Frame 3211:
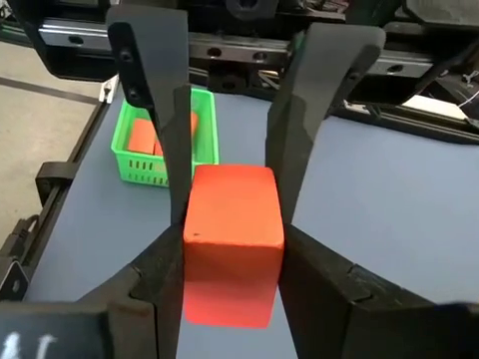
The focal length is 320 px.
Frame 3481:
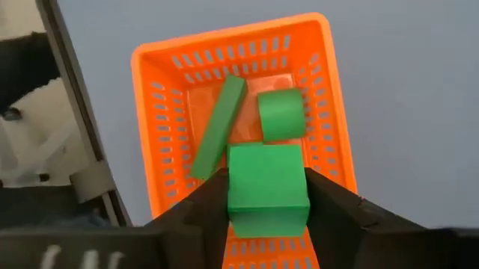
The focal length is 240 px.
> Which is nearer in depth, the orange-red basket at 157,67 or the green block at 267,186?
the green block
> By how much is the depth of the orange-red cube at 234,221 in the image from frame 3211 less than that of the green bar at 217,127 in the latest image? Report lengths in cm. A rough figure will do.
8cm
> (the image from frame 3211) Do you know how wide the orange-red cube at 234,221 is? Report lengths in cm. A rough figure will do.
~3cm
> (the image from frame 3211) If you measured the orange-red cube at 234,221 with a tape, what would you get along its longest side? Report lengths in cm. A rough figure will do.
~6cm
